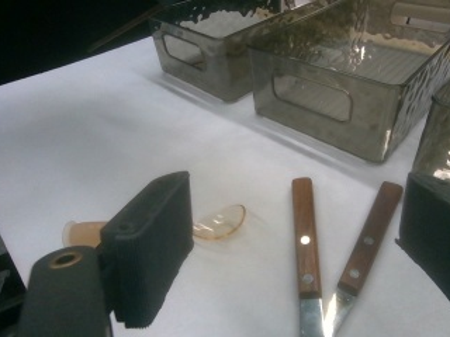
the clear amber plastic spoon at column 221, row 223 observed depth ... 23.1 centimeters
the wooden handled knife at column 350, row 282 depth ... 18.0 centimeters
